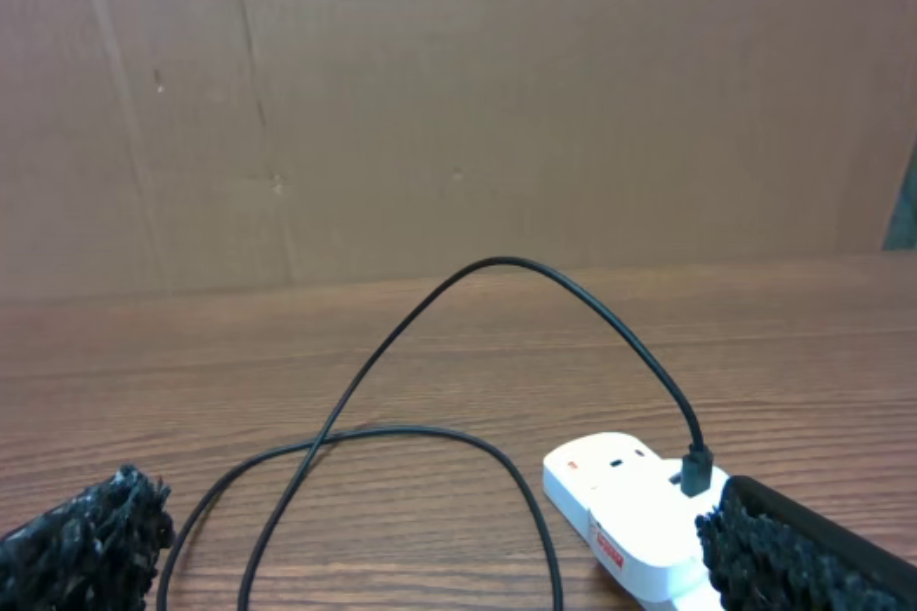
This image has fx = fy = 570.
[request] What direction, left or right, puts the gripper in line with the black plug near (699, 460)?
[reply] right
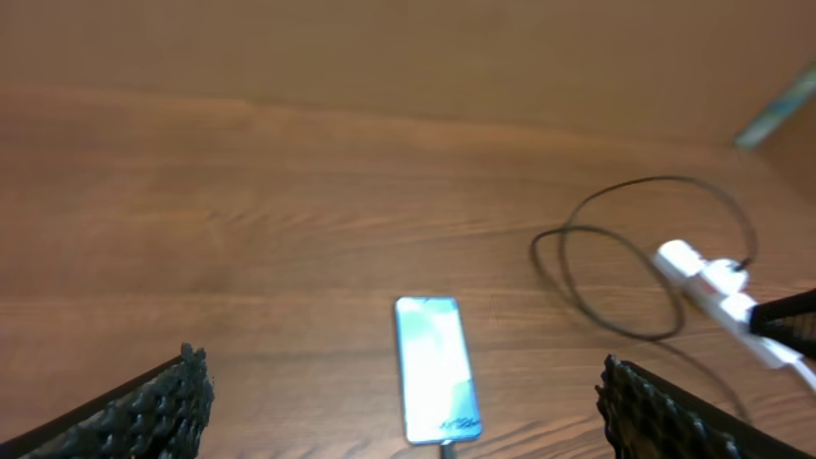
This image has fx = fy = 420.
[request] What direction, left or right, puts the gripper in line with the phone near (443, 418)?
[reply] right
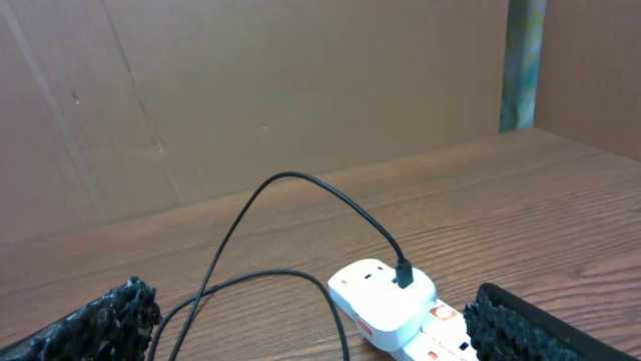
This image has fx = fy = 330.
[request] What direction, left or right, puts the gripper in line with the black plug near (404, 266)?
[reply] right
